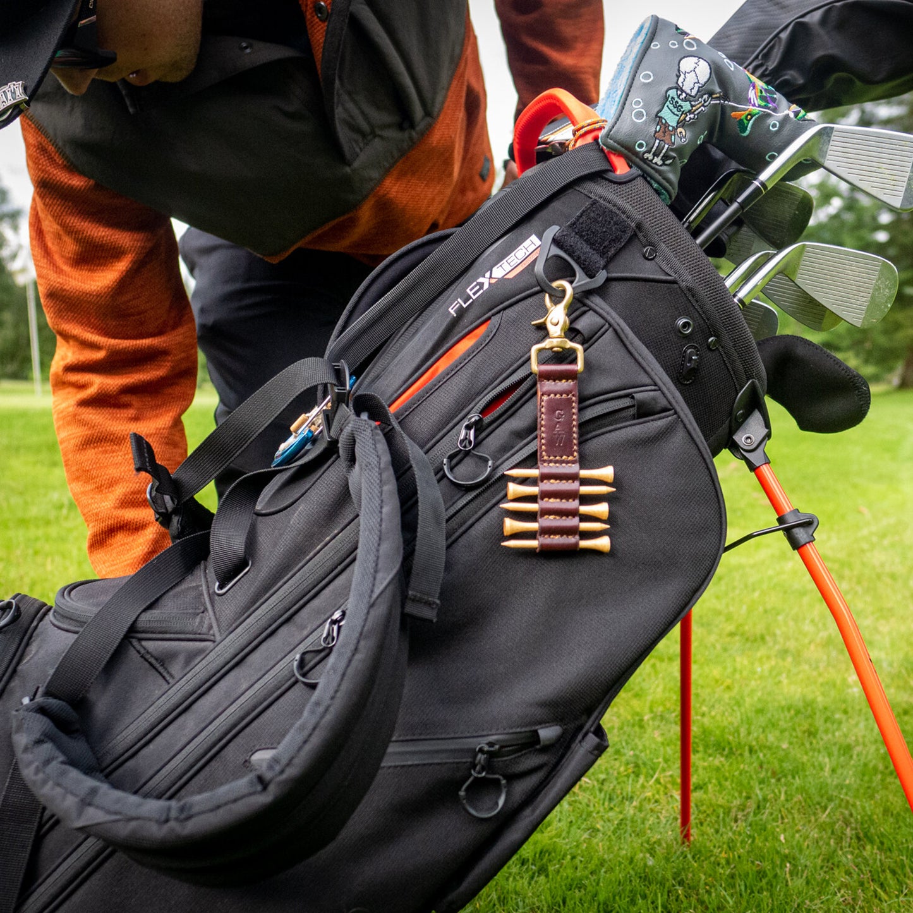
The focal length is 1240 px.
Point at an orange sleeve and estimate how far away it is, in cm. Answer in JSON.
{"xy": [110, 347], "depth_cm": 107.5}
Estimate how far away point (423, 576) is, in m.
0.727
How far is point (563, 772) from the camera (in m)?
0.760
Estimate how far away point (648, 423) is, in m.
0.777
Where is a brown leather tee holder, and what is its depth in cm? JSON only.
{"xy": [558, 453], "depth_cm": 75.9}
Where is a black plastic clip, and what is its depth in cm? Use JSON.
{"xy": [168, 495], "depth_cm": 88.8}
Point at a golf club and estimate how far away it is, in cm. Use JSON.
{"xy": [820, 282], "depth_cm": 86.4}
